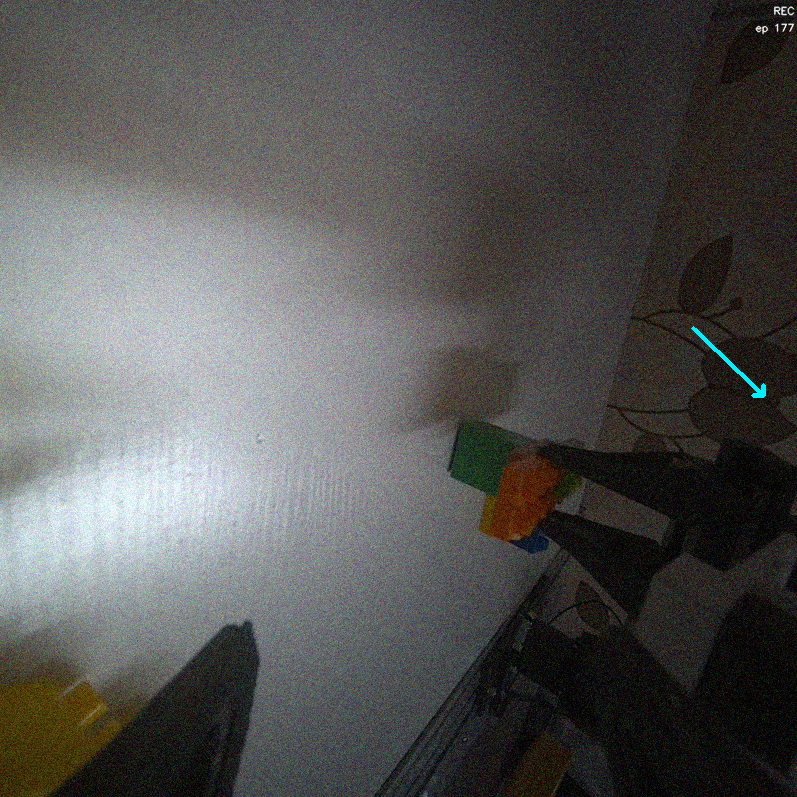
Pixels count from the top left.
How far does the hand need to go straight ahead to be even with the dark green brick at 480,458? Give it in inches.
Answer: roughly 6.3 in
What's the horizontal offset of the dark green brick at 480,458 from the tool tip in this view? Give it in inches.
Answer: right 1.3 in
